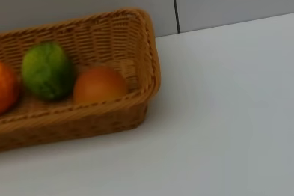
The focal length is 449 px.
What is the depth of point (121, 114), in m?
0.52
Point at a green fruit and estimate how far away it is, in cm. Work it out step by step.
Pixel: (46, 71)
Edge pixels: (48, 42), (48, 101)
Span in pixels = 101 − 42 = 59 px
Physical span ≈ 7.4 cm
Distance from the camera = focal length × physical span / span in pixels = 449 × 7.4 / 59 = 56.3 cm
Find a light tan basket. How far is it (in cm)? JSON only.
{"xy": [140, 62], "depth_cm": 59.3}
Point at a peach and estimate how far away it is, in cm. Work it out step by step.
Pixel: (99, 86)
Edge pixels: (74, 87), (125, 80)
Span in pixels = √((125 − 74)² + (87 − 80)²) = 51 px
Physical span ≈ 6.3 cm
Distance from the camera = focal length × physical span / span in pixels = 449 × 6.3 / 51 = 55.5 cm
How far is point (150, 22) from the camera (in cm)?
59.5
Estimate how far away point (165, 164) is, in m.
0.51
